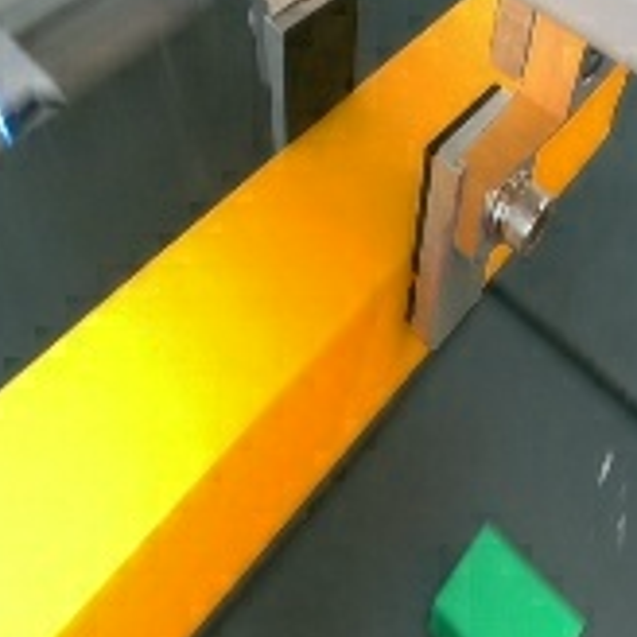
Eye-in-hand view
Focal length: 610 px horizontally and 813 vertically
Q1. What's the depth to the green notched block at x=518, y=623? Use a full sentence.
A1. The green notched block at x=518, y=623 appears at a camera distance of 11.5 in.

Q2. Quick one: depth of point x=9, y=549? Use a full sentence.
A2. The depth of point x=9, y=549 is 4.1 in.

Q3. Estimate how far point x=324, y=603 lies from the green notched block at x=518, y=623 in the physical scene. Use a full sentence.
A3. The segment joining the green notched block at x=518, y=623 and point x=324, y=603 has a length of 4.1 in.

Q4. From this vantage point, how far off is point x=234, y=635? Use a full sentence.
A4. Along the camera's viewing axis, point x=234, y=635 is 12.8 in out.

